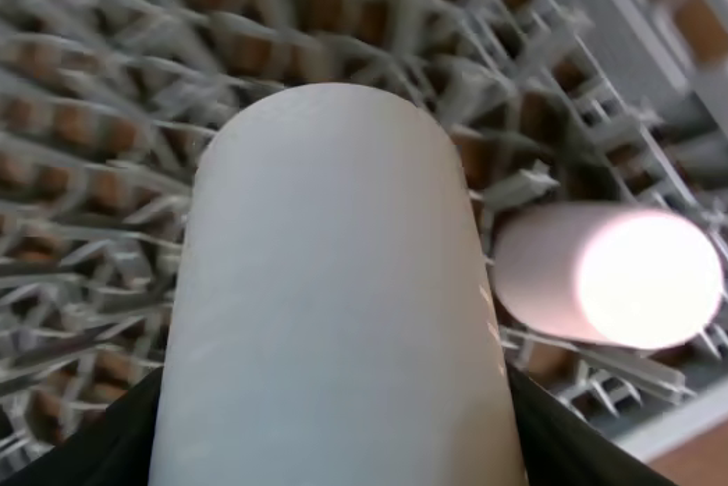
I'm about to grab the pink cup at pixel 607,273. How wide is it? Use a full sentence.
The real-world width of the pink cup at pixel 607,273 is close to 5.9 cm.
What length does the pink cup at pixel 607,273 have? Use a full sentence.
The object referred to as the pink cup at pixel 607,273 is roughly 10.8 cm long.
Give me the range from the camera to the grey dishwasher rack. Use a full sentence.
The distance between the camera and the grey dishwasher rack comes out to 30.7 cm.
